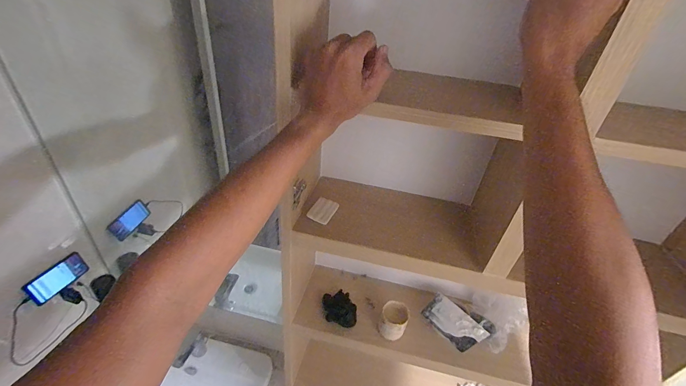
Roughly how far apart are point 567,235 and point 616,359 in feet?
0.285

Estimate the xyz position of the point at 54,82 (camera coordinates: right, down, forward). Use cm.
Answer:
(-83.4, -31.9, 89.4)

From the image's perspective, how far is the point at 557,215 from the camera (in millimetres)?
254

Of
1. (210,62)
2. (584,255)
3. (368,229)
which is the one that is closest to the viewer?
(584,255)

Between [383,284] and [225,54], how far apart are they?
118.1cm

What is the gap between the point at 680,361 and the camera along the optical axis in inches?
21.74

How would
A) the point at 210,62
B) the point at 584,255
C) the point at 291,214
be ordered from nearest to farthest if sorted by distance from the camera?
the point at 584,255
the point at 291,214
the point at 210,62

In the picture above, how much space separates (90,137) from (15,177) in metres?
0.244

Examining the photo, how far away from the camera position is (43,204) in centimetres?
92.4

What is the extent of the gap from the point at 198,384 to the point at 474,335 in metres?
1.006

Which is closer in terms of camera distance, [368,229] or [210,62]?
[368,229]

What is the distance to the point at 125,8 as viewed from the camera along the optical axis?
1.058 m

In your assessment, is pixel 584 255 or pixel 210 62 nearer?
pixel 584 255

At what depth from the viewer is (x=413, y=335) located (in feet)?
2.432

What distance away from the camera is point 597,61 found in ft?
1.098

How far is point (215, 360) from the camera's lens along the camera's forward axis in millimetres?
1166

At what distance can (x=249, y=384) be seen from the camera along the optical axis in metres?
1.128

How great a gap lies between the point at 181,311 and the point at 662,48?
896 millimetres

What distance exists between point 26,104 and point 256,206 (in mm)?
951

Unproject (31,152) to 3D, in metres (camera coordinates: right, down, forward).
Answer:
(-0.886, -0.115, 0.881)

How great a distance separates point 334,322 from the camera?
0.760 metres

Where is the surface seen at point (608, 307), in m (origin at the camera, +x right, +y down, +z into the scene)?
(0.185, 0.080, 0.215)

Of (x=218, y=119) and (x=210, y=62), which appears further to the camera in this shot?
(x=218, y=119)
